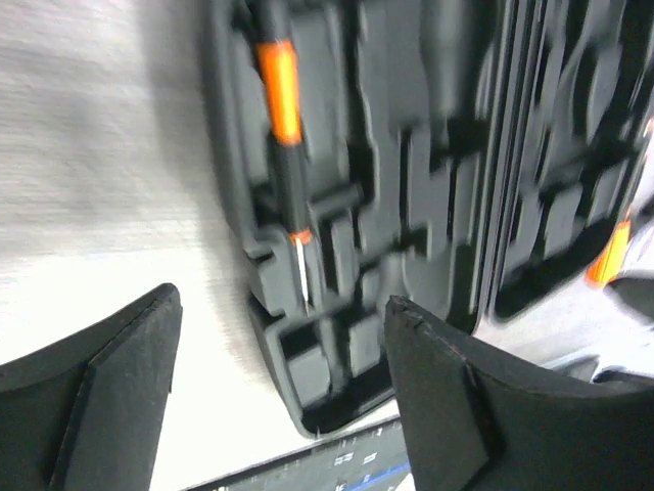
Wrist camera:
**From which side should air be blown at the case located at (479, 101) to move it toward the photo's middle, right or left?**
right

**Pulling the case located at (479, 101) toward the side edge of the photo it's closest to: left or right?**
right

